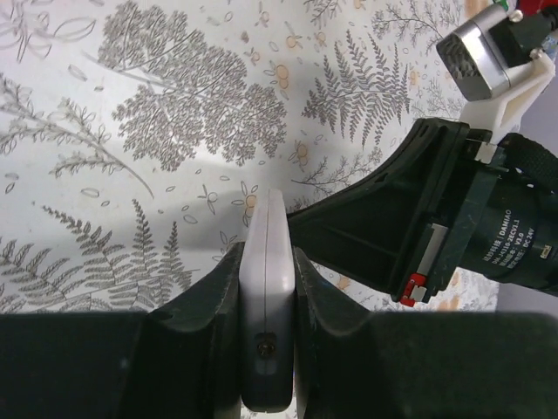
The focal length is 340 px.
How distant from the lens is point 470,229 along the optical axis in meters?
0.169

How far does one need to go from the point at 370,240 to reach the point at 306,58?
0.492 ft

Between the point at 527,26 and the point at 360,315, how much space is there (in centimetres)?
17.2

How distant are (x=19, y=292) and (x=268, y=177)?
0.532 ft

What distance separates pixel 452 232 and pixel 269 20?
7.15 inches

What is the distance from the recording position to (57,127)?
0.165m

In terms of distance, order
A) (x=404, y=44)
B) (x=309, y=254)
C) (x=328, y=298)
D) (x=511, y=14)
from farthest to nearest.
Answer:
(x=404, y=44), (x=309, y=254), (x=511, y=14), (x=328, y=298)

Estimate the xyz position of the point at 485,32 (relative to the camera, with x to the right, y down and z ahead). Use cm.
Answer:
(10.4, -8.8, 16.5)

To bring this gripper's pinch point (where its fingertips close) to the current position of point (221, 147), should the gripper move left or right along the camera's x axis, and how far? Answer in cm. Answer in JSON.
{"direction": "left", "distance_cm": 3.2}

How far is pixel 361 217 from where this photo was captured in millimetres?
202

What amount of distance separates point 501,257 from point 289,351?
0.469 ft

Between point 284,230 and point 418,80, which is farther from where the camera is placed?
point 418,80

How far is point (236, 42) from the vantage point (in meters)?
0.221

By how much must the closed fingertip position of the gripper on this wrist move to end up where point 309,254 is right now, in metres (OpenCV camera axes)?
(0.025, 0.008, 0.067)

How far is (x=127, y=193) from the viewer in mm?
190

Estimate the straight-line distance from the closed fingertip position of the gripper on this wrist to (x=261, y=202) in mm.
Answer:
40

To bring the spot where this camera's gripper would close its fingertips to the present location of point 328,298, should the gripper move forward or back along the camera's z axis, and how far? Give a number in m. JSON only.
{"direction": "back", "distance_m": 0.062}

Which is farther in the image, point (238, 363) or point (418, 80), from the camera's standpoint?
point (418, 80)

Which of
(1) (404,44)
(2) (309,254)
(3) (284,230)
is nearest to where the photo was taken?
(3) (284,230)

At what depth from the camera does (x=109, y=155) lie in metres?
0.182

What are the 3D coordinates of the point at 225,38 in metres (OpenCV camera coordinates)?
(-0.030, -0.110, 0.216)

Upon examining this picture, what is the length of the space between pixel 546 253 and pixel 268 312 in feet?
0.537

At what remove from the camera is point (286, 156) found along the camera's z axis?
26.0 cm

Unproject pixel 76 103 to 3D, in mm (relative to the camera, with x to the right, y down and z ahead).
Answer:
(-98, -54, 169)

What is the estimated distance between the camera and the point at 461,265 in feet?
0.634

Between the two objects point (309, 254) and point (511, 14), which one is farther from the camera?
point (309, 254)

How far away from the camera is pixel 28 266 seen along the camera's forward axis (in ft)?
0.541
